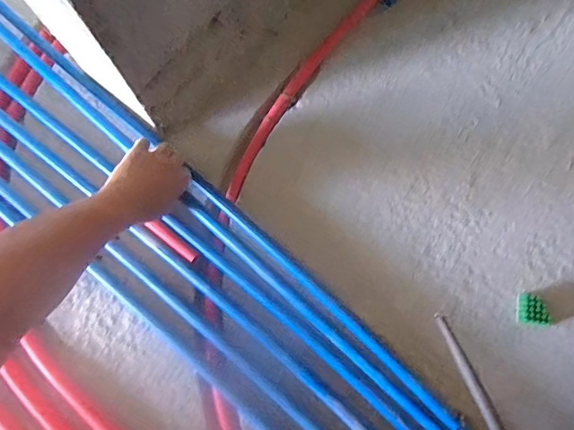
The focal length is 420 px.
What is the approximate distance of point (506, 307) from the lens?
1.917ft

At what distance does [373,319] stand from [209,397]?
0.826ft

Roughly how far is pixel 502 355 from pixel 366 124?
410 millimetres

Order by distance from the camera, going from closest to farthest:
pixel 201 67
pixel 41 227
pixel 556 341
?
pixel 41 227, pixel 556 341, pixel 201 67

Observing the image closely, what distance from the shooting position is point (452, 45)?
736 millimetres

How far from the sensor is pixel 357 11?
76.6 cm

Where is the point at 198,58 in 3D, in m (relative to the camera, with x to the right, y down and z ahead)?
(-0.135, -0.243, 0.662)

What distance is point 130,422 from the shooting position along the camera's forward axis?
57.5 cm

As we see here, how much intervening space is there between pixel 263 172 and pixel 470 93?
380 mm

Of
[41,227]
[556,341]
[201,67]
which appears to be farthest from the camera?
[201,67]

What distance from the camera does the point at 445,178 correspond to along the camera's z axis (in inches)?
25.82

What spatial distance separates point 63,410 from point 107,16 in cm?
50.2

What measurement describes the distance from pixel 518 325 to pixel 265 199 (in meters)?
0.416

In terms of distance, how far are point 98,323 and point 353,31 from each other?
2.099 ft

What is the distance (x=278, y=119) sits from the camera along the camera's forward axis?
72.2 cm

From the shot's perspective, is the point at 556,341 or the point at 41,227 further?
the point at 556,341

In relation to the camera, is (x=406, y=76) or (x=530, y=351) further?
(x=406, y=76)

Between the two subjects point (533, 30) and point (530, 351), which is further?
point (533, 30)

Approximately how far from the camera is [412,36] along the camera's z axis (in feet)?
2.443

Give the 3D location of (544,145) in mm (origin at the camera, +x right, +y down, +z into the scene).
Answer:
(423, -114, 661)

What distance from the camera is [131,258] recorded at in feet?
2.113

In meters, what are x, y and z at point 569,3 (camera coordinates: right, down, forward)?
(0.531, -0.398, 0.755)

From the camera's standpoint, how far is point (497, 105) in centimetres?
69.2
